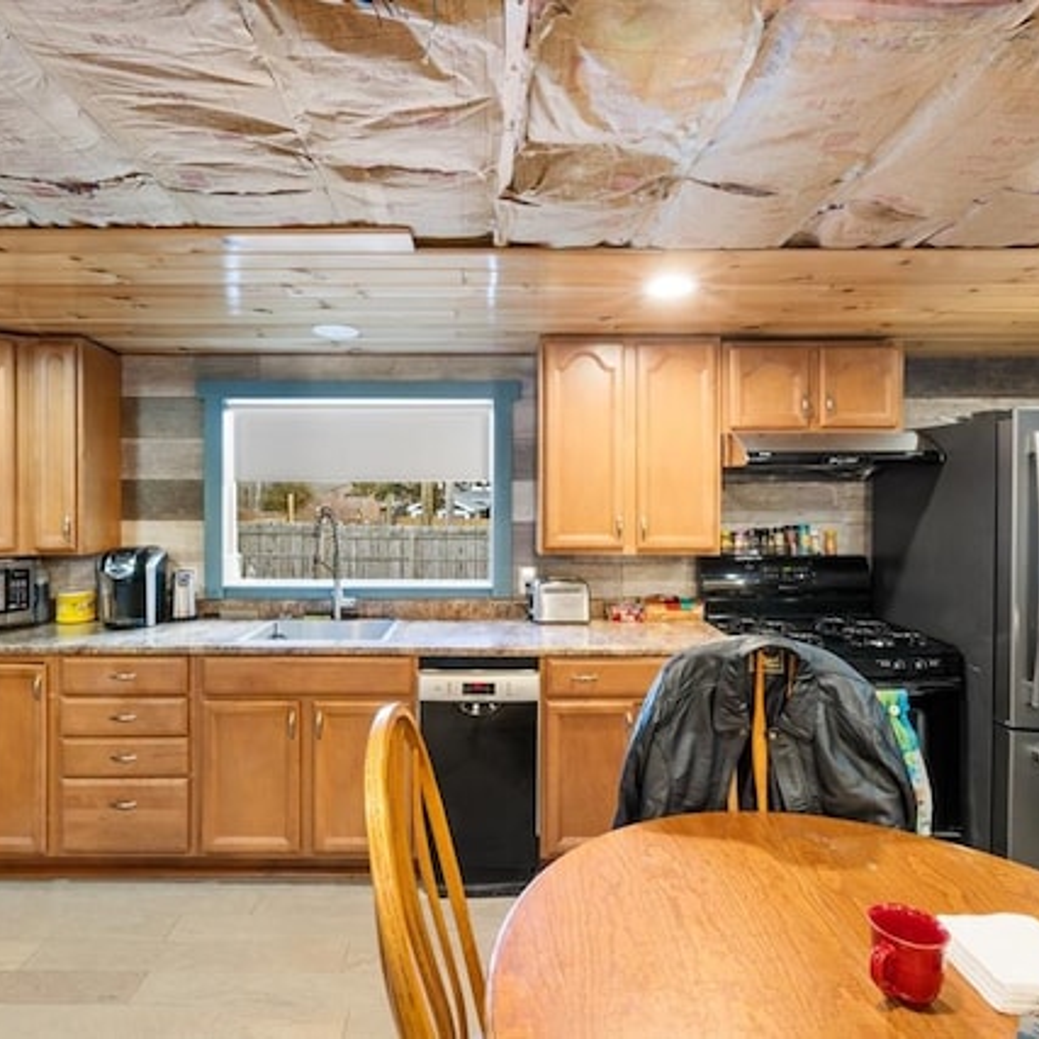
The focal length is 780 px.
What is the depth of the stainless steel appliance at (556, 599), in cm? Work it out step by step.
Edge pixels: (530, 601), (590, 601)
Physical span ≈ 26.2 cm
Span in pixels = 590 - 530 = 60 px
Distance = focal length · physical span / span in pixels = 780 · 26.2 / 60 = 340.6 cm
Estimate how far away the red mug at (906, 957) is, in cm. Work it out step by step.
Edge pixels: (908, 905), (908, 1008)
Physical span ≈ 13.7 cm
Span in pixels = 1008 - 905 = 103 px
Distance = focal length · physical span / span in pixels = 780 · 13.7 / 103 = 103.7 cm
